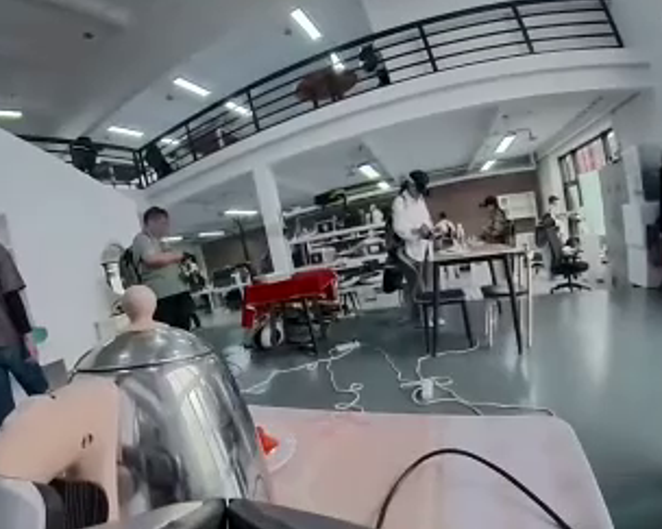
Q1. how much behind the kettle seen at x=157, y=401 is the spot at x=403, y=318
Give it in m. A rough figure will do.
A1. Around 3.7 m deeper.

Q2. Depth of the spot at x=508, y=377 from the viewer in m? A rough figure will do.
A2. 2.0 m.

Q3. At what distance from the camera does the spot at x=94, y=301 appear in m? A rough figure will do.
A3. The camera is 2.7 m from the spot at x=94, y=301.

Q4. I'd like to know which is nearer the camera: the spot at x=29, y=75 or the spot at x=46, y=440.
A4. Should be the spot at x=46, y=440.

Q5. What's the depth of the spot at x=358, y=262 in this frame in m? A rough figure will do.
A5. The depth is 4.7 m.

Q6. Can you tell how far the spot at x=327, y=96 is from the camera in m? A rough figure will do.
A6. I'd say 4.7 m.

